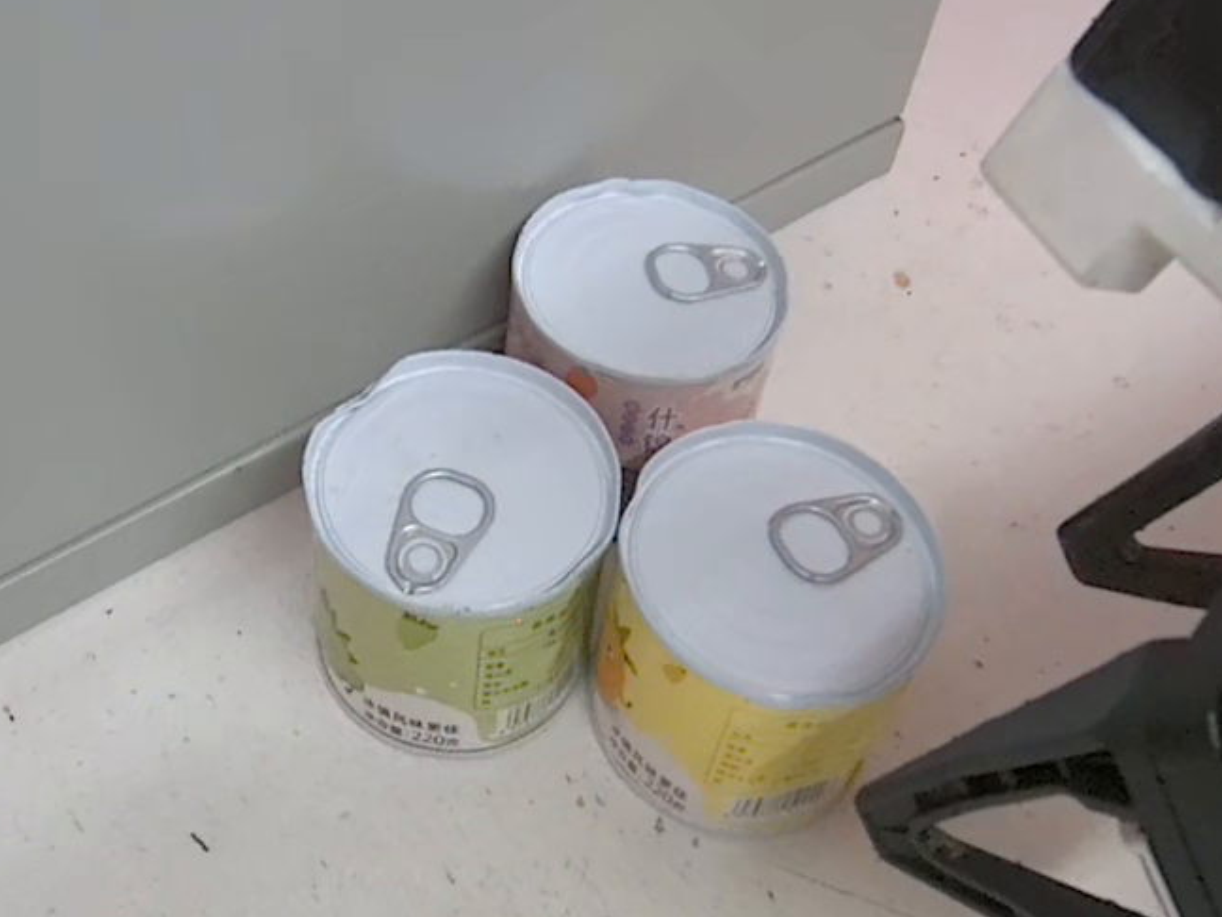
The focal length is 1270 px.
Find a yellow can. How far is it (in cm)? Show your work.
Location: (770, 583)
Opposite edges: (678, 815), (837, 442)
Apparent size = √((837 - 678)² + (815 - 442)²) = 405 px
Physical size ≈ 9.3 cm
Depth = focal length · physical size / apparent size = 1270 · 9.3 / 405 = 29.2 cm
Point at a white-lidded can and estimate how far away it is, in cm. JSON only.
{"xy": [644, 263], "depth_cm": 34.3}
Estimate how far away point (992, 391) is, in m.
0.407
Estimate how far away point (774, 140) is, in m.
0.412
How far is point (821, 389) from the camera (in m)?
0.405
